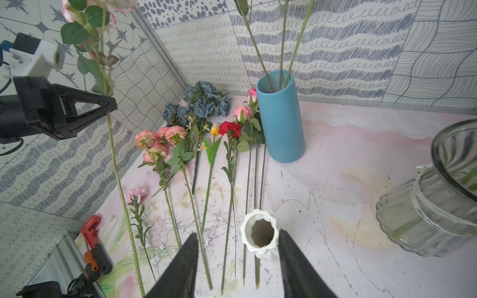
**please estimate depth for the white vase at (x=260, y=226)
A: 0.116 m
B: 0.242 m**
B

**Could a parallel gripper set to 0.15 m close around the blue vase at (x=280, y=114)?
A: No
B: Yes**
B

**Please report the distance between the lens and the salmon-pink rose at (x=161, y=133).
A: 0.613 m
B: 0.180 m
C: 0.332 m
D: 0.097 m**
A

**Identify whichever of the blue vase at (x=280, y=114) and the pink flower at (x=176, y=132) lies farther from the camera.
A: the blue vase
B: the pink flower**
B

